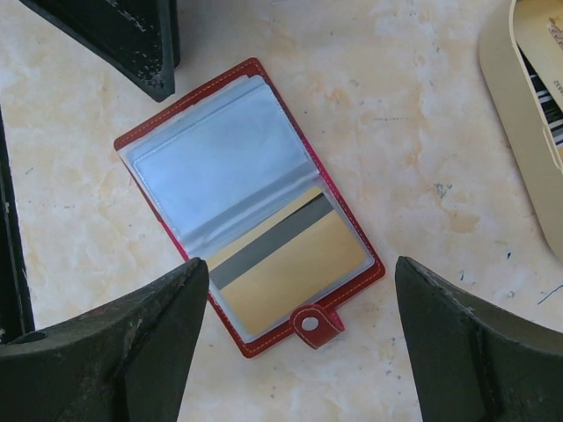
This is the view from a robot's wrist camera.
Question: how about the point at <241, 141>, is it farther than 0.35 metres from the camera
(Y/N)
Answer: N

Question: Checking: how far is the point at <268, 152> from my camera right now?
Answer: Approx. 0.230 metres

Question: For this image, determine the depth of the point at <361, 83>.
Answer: Approx. 0.239 metres

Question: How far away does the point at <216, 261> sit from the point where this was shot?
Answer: Approx. 0.233 metres

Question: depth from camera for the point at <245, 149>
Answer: Approx. 0.231 metres

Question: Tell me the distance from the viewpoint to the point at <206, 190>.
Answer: Approx. 0.232 metres

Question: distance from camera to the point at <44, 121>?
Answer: Approx. 0.246 metres

